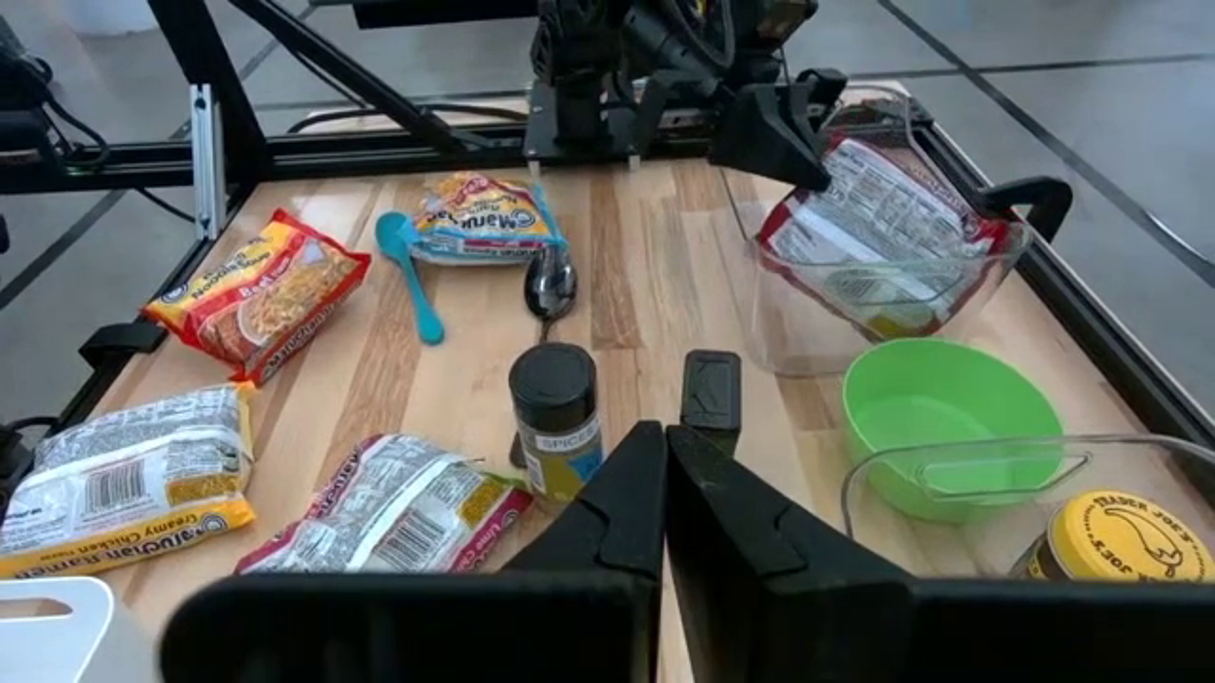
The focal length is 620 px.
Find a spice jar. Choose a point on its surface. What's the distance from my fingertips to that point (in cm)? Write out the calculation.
Where the fingertips would meet: pixel (669, 451), depth ≈ 10.9 cm
Spice jar: pixel (555, 367), depth ≈ 30.9 cm
Forward = object depth - fingertip depth = 30.9 - 10.9 = 20.0 cm
Right of the fingertips ≈ -3.7 cm
Down from the fingertips ≈ -0.8 cm
Straight-line distance = √(forward² + right² + down²) = √(20.0² + (-3.7)² + (-0.8)²) = 20.4 cm
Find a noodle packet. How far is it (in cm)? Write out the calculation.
Position in the image: (251, 310)
Edges: (200, 348), (322, 234)
Size in the image = √((322 - 200)² + (348 - 234)²) = 167 px
Real size ≈ 12.6 cm
Distance from the camera = focal length × real size / size in the image = 620 × 12.6 / 167 = 46.8 cm
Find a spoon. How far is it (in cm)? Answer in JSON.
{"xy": [393, 226], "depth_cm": 56.0}
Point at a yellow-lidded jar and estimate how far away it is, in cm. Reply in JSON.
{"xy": [1115, 539], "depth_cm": 22.6}
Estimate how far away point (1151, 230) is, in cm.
203.7
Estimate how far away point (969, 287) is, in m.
0.383
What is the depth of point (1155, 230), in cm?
203.6
